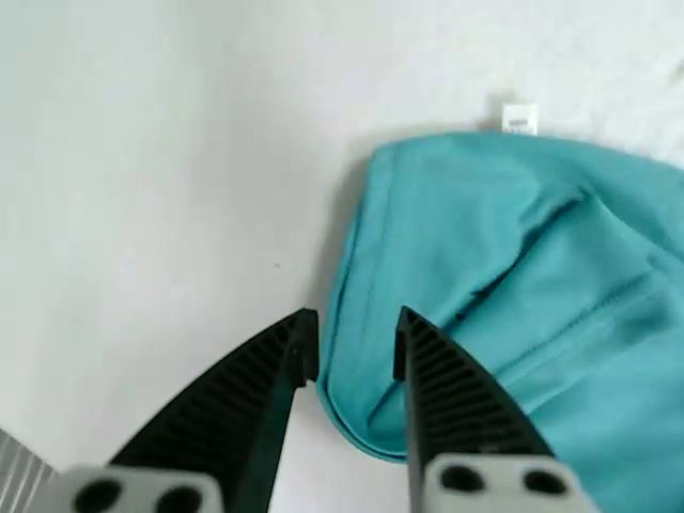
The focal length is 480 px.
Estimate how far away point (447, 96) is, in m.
0.216
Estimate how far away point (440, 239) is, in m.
0.208
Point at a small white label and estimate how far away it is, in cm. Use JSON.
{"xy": [521, 119], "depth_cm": 20.8}
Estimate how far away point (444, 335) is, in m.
0.117
